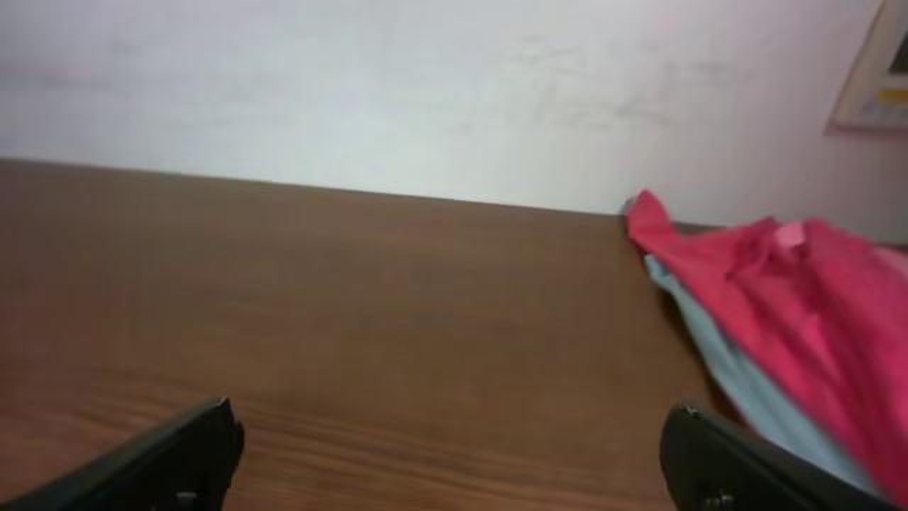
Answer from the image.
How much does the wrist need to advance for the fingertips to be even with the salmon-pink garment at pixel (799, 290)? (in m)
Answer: Approximately 0.264 m.
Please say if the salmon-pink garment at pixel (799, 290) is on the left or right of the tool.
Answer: Confirmed: right.
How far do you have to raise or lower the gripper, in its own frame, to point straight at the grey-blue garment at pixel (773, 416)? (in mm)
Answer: You'd move 158 mm down.
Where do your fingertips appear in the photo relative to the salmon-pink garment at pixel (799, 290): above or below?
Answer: The fingertips appear below the salmon-pink garment at pixel (799, 290) in the photo.
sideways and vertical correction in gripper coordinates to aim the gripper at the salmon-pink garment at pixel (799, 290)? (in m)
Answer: It's 0.289 m right and 0.114 m down.
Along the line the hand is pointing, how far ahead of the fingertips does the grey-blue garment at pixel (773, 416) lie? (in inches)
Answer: Roughly 6.6 in ahead of the tips.
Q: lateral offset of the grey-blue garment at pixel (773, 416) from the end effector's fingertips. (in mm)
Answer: Estimate: 219 mm right.
